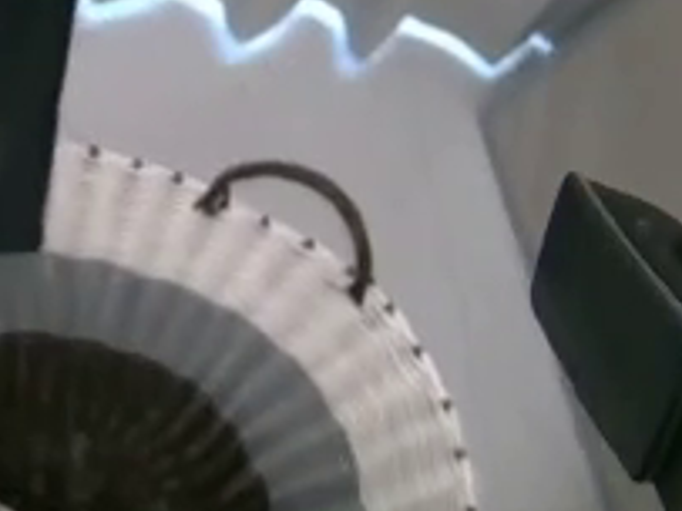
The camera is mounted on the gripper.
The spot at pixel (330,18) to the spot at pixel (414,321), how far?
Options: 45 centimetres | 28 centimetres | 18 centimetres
45 centimetres
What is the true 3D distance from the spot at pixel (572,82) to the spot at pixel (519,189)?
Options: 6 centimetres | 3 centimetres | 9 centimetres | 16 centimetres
16 centimetres
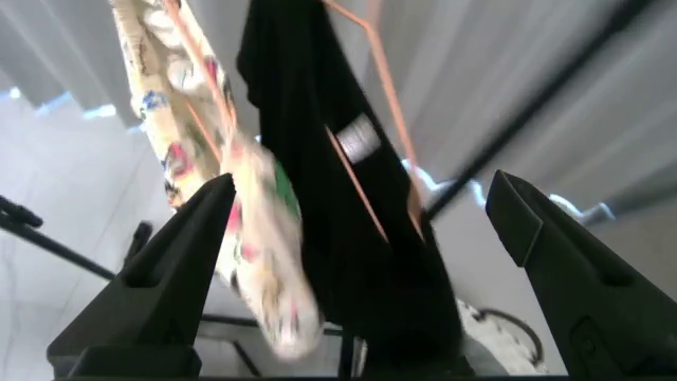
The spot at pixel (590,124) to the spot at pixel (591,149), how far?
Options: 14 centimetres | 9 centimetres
14 centimetres
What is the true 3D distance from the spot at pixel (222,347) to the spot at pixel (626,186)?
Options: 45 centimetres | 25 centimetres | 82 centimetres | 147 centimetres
147 centimetres
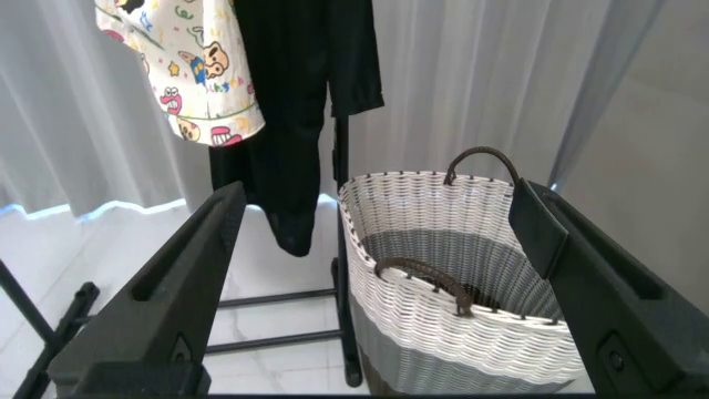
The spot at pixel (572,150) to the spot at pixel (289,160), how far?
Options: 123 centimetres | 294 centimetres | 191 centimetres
123 centimetres
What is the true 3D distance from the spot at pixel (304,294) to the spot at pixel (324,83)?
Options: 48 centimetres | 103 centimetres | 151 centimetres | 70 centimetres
70 centimetres
